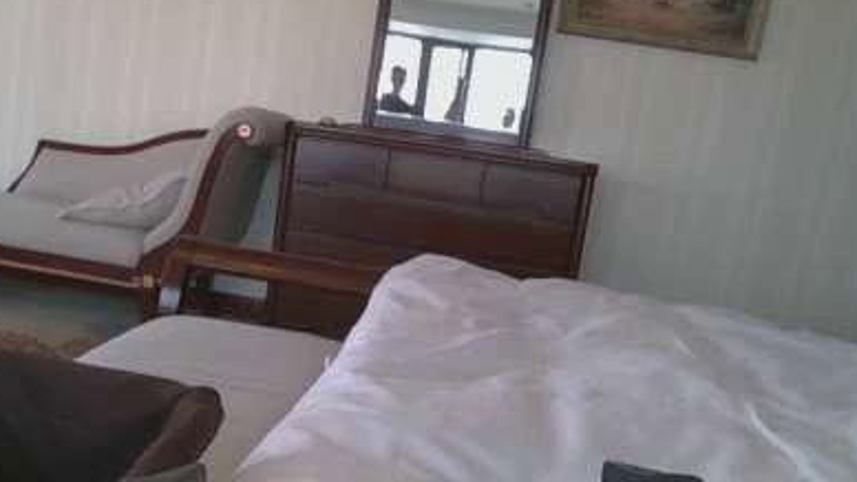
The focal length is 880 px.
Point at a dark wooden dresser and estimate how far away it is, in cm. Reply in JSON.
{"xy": [372, 197], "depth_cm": 322.9}
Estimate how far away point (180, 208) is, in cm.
305.7
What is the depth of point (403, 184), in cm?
321.4
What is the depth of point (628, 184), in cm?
358.2
